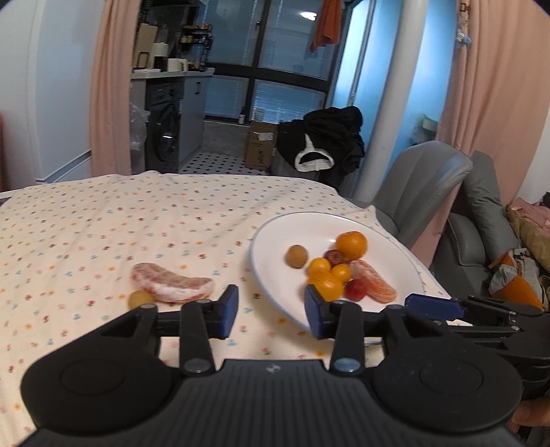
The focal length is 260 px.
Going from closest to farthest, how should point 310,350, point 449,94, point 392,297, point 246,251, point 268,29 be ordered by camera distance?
point 310,350 < point 392,297 < point 246,251 < point 449,94 < point 268,29

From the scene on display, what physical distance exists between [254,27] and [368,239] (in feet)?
8.930

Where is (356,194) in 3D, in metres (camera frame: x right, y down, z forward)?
(0.449, -0.195, 1.320)

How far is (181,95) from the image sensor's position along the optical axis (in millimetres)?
1717

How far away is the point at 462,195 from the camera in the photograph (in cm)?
111.0

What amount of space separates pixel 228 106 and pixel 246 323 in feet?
8.967

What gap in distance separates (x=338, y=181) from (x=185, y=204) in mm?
948

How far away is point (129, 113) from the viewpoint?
1102 mm

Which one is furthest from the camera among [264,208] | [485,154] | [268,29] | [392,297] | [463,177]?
[268,29]

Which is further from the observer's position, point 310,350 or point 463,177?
point 463,177

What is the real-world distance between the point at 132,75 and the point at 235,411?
156.4 centimetres

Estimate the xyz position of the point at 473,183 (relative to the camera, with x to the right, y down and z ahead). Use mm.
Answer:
(1052, -247, 1024)

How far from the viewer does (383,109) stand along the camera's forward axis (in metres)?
1.074

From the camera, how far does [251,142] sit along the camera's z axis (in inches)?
92.85

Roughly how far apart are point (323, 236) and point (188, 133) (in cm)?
219.2

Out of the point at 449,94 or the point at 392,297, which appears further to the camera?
the point at 449,94

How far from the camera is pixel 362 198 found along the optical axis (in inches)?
50.80

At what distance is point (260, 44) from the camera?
2.117 m

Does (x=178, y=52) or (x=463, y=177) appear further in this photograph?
(x=178, y=52)

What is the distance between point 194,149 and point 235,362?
261.2cm

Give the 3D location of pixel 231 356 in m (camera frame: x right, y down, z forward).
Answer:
(-0.035, 0.107, 0.197)

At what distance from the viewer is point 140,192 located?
0.388 metres

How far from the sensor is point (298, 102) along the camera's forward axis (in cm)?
247.6
